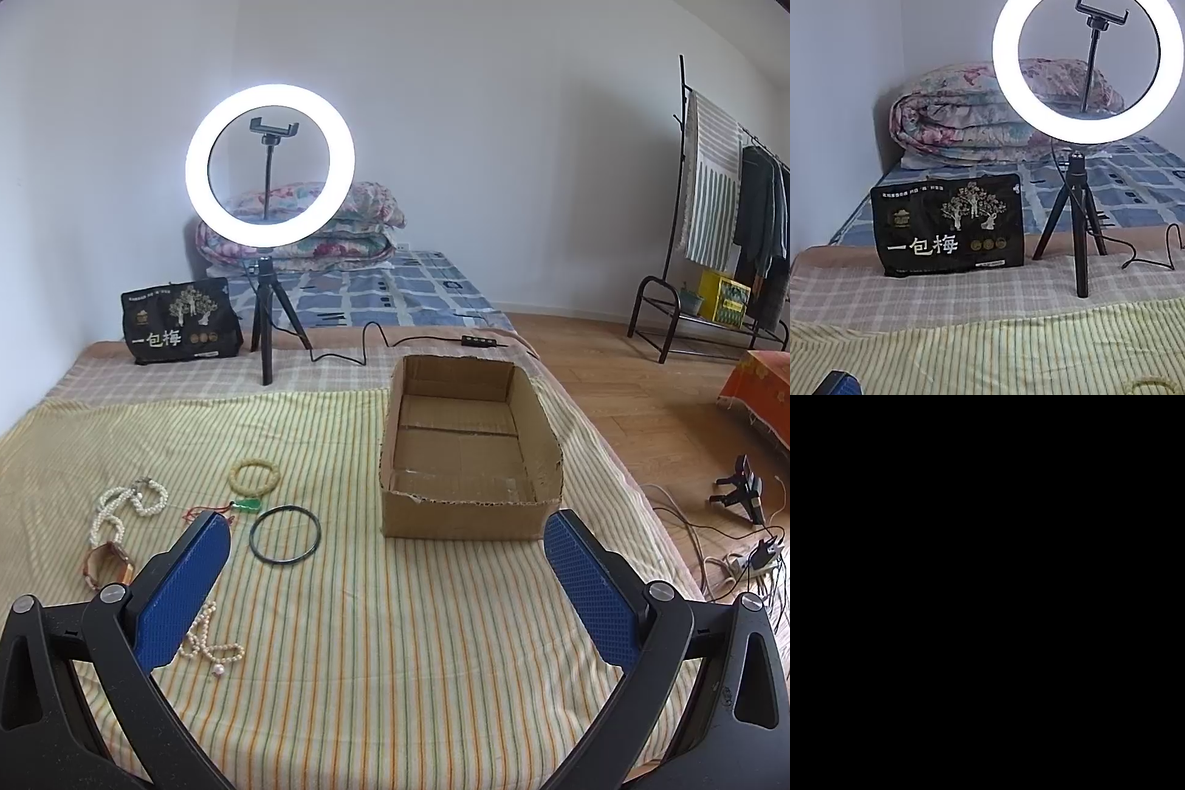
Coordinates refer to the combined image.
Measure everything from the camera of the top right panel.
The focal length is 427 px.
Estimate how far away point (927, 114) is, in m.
1.221
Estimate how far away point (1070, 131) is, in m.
0.569
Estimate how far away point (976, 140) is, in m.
1.280
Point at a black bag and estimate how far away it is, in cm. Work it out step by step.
Location: (949, 226)
Edge pixels: (874, 231), (1024, 218)
Apparent size = √((1024 - 874)² + (231 - 218)²) = 151 px
Physical size ≈ 23.7 cm
Distance from the camera = focal length · physical size / apparent size = 427 · 23.7 / 151 = 67.0 cm
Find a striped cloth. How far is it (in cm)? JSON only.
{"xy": [908, 374], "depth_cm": 45.4}
